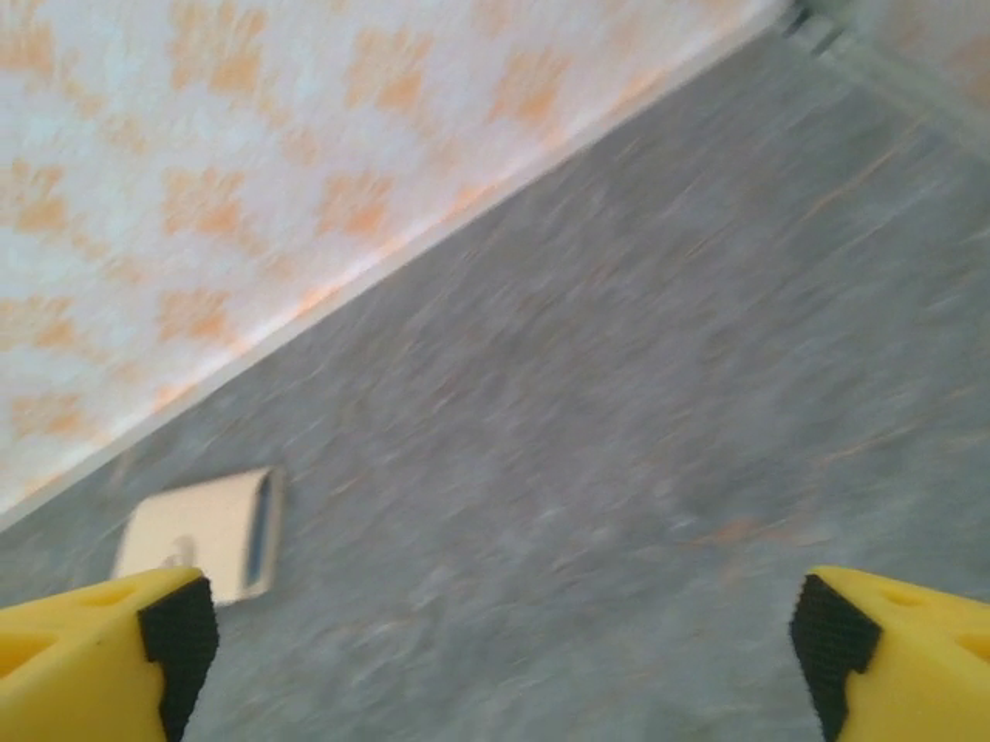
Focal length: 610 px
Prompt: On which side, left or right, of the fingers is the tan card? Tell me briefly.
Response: Left, judging by the image.

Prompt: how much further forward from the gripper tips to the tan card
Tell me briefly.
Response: 20.9 cm more.

